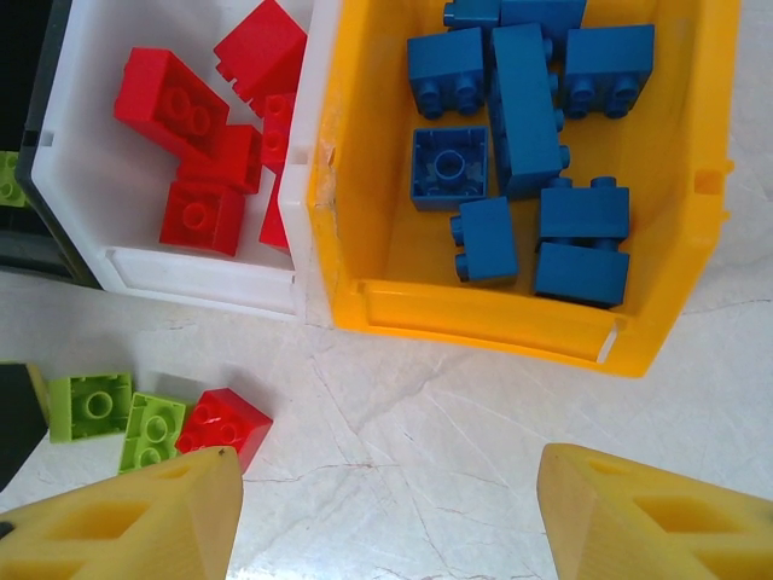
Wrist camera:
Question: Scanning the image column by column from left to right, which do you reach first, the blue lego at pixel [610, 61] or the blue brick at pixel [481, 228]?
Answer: the blue brick

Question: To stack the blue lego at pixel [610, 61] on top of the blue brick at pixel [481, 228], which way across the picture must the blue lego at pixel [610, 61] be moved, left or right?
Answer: left

